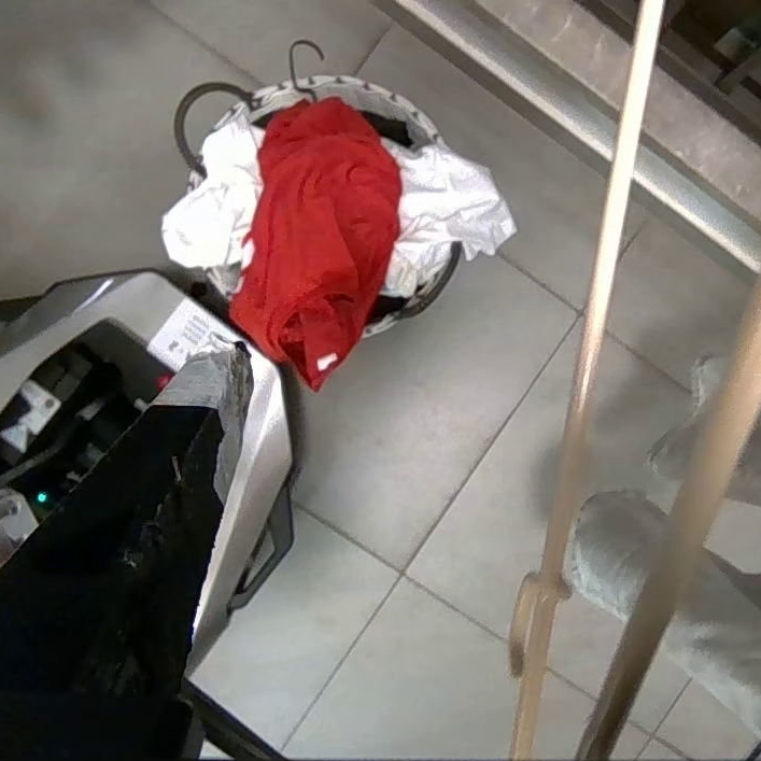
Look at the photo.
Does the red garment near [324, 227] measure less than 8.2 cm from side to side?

Nope

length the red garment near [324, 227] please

Roughly 38.4 cm

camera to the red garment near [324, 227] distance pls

Roughly 95.8 cm

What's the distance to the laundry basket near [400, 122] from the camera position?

Roughly 104.4 cm

